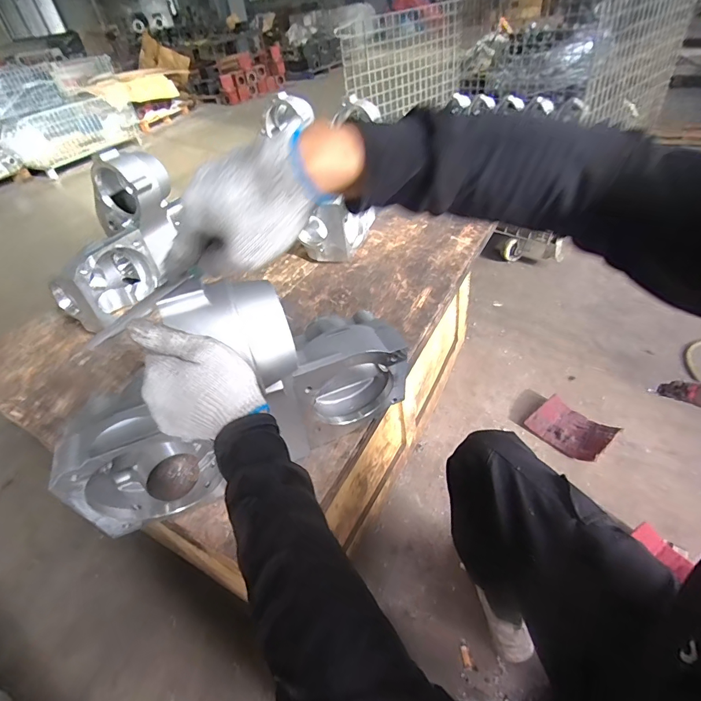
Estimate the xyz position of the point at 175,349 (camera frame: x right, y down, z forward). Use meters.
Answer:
(-0.144, -0.001, 0.331)

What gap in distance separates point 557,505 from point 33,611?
121.5cm

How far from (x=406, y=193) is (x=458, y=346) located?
1234 millimetres

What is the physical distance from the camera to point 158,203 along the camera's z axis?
3.023 feet

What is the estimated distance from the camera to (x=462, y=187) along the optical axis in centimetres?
28.1

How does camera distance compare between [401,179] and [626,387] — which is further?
[626,387]

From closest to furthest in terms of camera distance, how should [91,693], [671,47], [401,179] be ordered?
[401,179]
[91,693]
[671,47]

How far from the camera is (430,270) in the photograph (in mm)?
961

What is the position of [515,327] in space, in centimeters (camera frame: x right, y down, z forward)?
(60.4, -8.4, 147.7)

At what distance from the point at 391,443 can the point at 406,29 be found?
242.2cm

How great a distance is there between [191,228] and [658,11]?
6.010 feet

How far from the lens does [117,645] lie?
888mm

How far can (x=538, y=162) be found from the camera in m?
0.276

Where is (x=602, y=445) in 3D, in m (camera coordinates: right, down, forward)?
(0.671, 0.252, 1.075)

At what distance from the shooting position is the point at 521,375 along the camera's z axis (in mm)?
1311

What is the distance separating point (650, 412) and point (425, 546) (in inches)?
29.28

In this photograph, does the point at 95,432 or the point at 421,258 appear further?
the point at 421,258

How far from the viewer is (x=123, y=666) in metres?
0.864

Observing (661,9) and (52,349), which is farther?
(661,9)

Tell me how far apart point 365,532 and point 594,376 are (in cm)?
85.4

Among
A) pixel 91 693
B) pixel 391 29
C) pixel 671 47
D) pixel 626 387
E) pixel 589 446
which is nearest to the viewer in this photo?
pixel 91 693

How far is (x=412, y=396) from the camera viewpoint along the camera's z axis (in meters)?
1.128

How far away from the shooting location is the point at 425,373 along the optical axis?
3.945 ft
